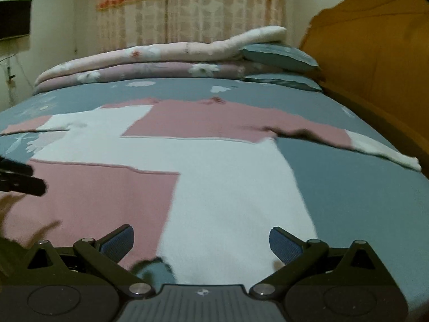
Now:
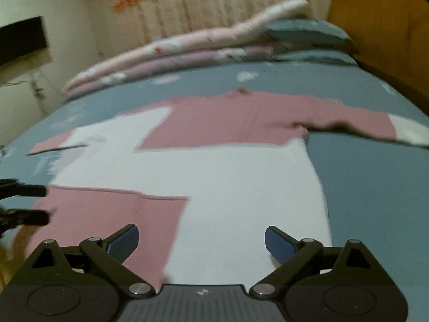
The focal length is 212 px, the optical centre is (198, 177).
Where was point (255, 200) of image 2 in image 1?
[237, 177]
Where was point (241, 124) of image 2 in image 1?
[218, 124]
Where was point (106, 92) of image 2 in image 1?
[79, 88]
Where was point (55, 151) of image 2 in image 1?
[31, 133]
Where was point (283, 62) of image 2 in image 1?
[253, 81]
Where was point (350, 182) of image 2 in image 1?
[313, 171]
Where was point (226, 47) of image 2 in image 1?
[201, 61]
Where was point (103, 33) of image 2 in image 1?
[82, 31]
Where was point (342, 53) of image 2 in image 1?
[309, 79]
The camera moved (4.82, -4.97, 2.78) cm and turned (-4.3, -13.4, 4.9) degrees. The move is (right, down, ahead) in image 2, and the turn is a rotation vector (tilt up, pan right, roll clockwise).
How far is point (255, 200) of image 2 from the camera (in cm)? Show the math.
Same point in image 1: (237, 177)
Lens distortion: small
Without the rotation = (237, 177) rotated by (4.3, 13.4, -4.9) degrees = (291, 155)
Disparity in y = 155 - 200 = -45 px
Pixels from centre = 155 - 177 = -22 px
Depth = (focal length * move down - pixels from centre * move ahead) / disparity = (212 * (-4.97) - (-22) * 2.78) / (-45) = (-1053.64 - (-61.16)) / (-45) = -992.48 / (-45) = 22.1 cm
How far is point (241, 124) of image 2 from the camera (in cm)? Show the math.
Same point in image 1: (218, 124)
Lens distortion: small
Without the rotation = (218, 124) rotated by (4.3, 13.4, -4.9) degrees = (265, 100)
Disparity in x = 265 - 241 = 24 px
Pixels from centre = 265 - 198 = 67 px
Depth = (focal length * move right - pixels from centre * move ahead) / disparity = (212 * 4.82 - 67 * 2.78) / 24 = (1021.84 - 186.26) / 24 = 835.58 / 24 = 34.8 cm
